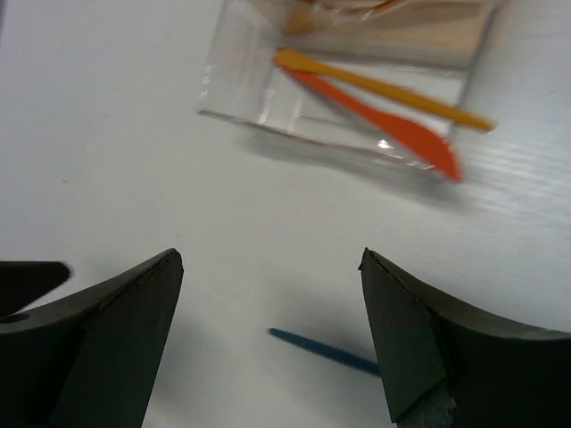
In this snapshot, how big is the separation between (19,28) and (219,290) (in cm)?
49.4

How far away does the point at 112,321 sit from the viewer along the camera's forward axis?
0.089 metres

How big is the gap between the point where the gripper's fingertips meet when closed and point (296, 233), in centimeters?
11.5

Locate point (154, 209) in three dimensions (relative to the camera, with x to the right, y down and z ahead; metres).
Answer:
(-0.127, -0.010, 0.337)

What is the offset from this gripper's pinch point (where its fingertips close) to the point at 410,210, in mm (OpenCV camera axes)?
(87, -22, 75)

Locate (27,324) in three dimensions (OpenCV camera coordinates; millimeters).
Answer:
(-51, 21, 68)

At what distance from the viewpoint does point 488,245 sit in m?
0.202

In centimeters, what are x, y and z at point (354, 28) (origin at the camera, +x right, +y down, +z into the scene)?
(4.6, -12.7, 23.1)

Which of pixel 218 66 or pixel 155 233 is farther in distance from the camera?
pixel 155 233

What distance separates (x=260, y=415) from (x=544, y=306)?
0.210 meters

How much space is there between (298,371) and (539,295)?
6.39 inches

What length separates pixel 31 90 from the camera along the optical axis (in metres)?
0.463

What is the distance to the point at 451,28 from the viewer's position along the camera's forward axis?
21.2 centimetres

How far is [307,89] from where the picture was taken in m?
0.264

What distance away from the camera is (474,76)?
8.28 inches

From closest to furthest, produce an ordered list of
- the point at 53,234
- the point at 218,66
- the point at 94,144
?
the point at 218,66 < the point at 94,144 < the point at 53,234

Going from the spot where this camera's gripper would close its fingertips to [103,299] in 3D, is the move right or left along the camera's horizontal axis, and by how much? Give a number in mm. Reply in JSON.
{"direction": "left", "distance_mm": 41}

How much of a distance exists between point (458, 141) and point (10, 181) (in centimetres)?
55.8

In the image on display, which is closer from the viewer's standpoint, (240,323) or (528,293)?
(528,293)

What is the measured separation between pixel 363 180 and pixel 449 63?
0.293 feet

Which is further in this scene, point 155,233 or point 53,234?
point 53,234

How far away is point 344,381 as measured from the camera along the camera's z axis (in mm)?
239

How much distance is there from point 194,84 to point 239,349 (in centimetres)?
23.8

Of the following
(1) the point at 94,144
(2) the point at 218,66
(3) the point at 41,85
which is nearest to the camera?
(2) the point at 218,66

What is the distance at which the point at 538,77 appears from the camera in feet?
0.639

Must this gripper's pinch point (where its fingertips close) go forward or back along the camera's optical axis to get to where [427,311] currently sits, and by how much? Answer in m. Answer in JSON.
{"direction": "back", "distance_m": 0.067}

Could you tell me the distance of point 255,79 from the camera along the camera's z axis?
0.934 feet
